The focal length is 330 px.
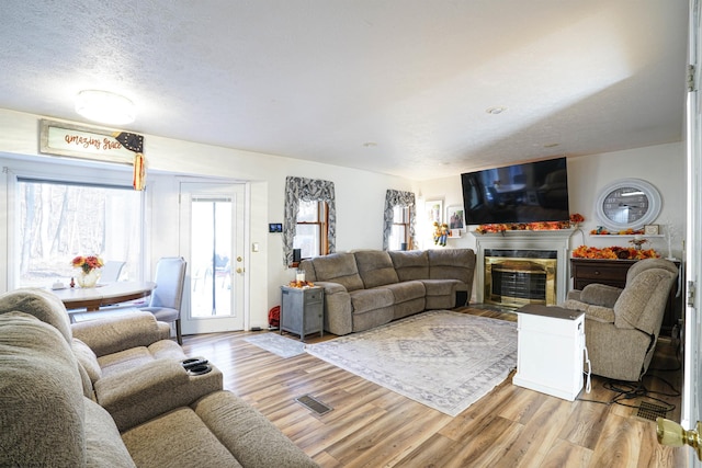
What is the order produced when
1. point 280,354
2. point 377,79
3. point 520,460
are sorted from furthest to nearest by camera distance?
point 280,354 → point 377,79 → point 520,460

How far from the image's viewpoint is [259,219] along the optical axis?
197 inches

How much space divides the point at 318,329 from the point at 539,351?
8.67 feet

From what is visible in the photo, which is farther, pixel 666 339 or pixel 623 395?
pixel 666 339

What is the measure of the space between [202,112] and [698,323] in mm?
3701

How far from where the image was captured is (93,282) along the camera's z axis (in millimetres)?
3527

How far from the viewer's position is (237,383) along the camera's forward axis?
313cm

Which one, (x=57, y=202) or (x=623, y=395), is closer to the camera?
(x=623, y=395)

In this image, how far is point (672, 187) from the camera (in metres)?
4.58

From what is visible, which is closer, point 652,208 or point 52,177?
point 52,177

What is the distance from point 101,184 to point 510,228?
6393 mm

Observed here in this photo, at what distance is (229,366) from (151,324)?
109cm

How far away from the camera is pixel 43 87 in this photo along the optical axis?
8.90 ft

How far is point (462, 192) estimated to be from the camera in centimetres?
660

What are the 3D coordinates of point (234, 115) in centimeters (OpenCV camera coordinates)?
(-119, -120, 339)

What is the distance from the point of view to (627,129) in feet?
13.0

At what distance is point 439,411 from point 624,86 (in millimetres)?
3073

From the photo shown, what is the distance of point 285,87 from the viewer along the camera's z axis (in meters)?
2.76

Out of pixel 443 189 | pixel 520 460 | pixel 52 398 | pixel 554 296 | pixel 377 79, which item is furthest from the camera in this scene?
pixel 443 189

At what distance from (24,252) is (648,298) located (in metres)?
6.38

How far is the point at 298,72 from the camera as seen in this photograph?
8.25 ft

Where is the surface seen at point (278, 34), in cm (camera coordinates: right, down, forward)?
(-44, -121, 203)

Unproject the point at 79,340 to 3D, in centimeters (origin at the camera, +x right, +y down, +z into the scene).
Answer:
(-183, 72, 224)
